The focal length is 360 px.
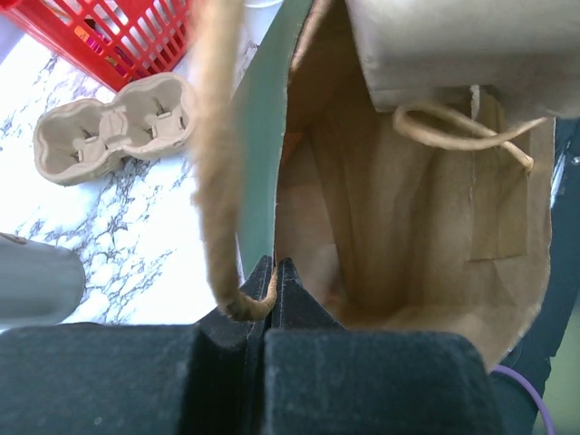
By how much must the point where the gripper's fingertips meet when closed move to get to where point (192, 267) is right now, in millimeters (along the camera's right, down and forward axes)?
(-120, 40, 301)

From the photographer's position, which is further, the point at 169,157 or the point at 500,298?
the point at 169,157

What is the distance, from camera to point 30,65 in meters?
0.556

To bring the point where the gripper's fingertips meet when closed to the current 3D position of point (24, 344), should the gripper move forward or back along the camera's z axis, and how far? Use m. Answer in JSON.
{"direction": "back", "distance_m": 0.116}

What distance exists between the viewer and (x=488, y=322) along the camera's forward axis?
0.174 meters

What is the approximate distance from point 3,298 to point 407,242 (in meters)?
0.390

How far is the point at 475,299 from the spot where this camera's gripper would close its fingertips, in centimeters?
11.2

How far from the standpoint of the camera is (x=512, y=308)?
166 millimetres

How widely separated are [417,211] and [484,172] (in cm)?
5.2

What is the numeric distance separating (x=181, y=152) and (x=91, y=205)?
144 mm

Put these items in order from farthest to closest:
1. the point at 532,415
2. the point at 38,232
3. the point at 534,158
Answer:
the point at 38,232 > the point at 532,415 > the point at 534,158

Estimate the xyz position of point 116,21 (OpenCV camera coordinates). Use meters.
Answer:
(-0.193, -0.220, 0.385)

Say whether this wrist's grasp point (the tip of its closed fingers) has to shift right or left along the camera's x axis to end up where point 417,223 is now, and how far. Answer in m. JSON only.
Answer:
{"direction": "right", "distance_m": 0.086}

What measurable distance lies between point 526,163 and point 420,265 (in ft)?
0.294

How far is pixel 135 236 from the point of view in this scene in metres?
0.468

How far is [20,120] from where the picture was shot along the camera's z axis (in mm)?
533

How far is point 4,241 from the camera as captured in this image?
1.217 ft

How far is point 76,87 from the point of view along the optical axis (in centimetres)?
53.5

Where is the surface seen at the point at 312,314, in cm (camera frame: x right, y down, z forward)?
(0.5, 2.3, 8.7)

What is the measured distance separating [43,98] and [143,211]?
260mm

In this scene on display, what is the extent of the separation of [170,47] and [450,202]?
451 mm

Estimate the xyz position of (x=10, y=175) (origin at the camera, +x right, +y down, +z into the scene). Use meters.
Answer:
(-0.411, -0.068, 0.512)

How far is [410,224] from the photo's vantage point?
0.231 meters

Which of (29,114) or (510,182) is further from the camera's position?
(29,114)

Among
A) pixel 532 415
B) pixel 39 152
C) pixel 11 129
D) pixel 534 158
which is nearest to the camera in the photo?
pixel 534 158

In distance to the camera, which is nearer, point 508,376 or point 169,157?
point 508,376

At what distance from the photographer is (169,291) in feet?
1.465
